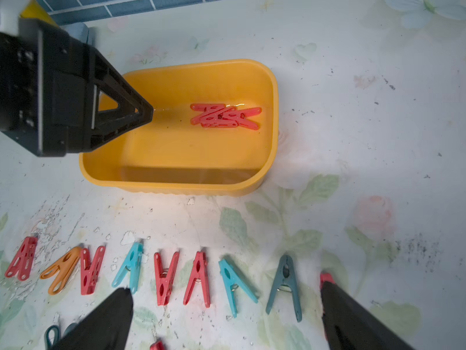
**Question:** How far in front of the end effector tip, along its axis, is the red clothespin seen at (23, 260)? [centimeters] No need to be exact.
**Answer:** Around 14 centimeters to go.

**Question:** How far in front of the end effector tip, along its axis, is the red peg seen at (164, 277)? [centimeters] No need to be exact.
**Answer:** Around 10 centimeters to go.

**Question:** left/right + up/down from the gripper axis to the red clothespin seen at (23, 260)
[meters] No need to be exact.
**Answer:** Shift 0.29 meters left and 0.13 meters down.

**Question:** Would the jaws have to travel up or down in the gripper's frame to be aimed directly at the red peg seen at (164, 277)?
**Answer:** It's down.

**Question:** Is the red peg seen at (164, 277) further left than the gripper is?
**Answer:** Yes

